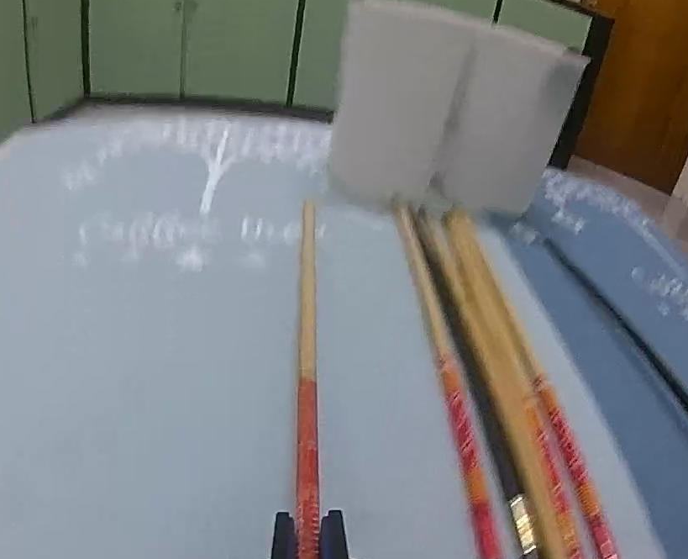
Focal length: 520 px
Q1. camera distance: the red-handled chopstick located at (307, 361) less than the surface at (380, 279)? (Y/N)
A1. Y.

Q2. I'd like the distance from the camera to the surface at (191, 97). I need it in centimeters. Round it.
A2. Estimated at 211 cm.

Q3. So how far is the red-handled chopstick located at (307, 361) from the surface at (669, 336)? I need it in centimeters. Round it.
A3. Estimated: 23 cm.

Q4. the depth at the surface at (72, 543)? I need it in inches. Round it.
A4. Close to 5 in.

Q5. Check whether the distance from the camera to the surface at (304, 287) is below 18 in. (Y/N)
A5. Y.

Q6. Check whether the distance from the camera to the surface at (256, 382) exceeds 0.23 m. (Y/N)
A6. N.

